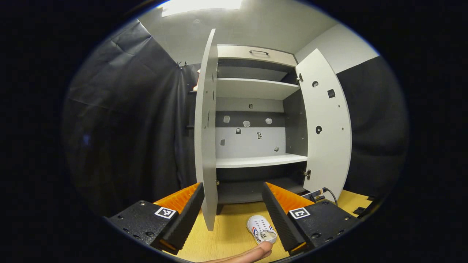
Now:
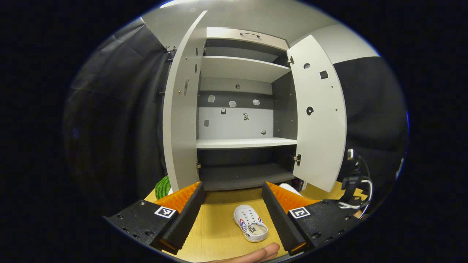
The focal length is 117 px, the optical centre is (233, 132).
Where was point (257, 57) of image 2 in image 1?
[268, 75]
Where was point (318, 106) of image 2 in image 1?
[326, 125]
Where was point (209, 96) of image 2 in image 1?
[224, 116]
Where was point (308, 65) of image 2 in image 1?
[316, 83]
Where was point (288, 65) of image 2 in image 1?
[297, 82]
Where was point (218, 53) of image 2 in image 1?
[230, 74]
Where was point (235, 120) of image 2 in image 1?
[249, 139]
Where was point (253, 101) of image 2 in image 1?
[265, 120]
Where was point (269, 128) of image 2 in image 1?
[282, 145]
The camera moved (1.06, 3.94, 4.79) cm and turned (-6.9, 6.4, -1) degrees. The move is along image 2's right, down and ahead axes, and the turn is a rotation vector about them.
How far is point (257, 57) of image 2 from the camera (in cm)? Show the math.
Match in image 1: (268, 75)
Lens distortion: too large to triangulate
Estimated depth ≈ 61.4 cm
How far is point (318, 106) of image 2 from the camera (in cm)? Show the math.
Match in image 1: (326, 125)
Lens distortion: too large to triangulate
Estimated depth ≈ 34.4 cm
